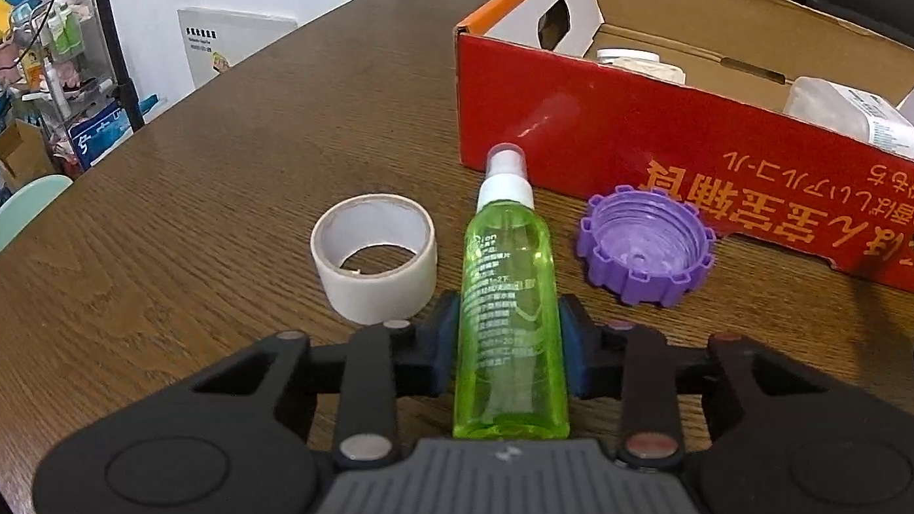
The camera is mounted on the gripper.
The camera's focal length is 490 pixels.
the purple lid aperture needed: 5 cm
the purple lid distance to camera: 18 cm
the white tape roll range from camera: 19 cm
the wooden table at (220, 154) vs the green spray bottle farther: The wooden table
